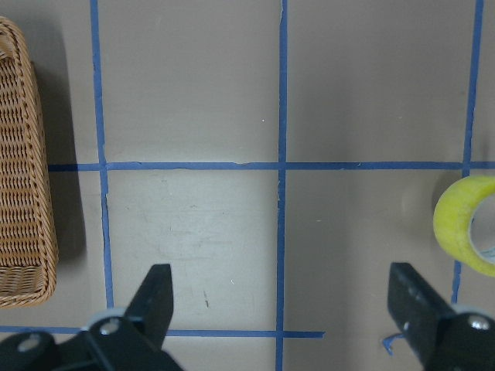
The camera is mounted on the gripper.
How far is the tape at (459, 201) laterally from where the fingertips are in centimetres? right: 22.7 centimeters
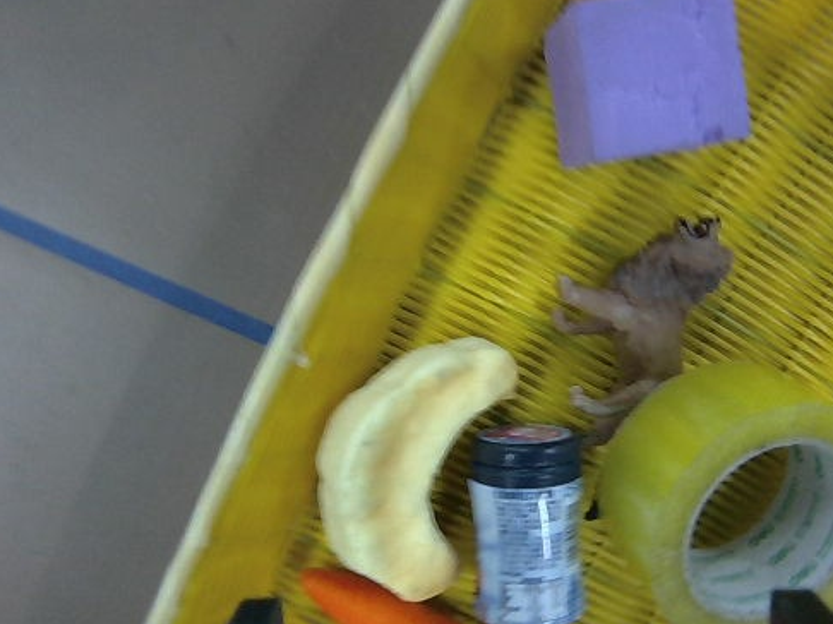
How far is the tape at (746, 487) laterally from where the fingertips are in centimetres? right: 12.3 centimeters
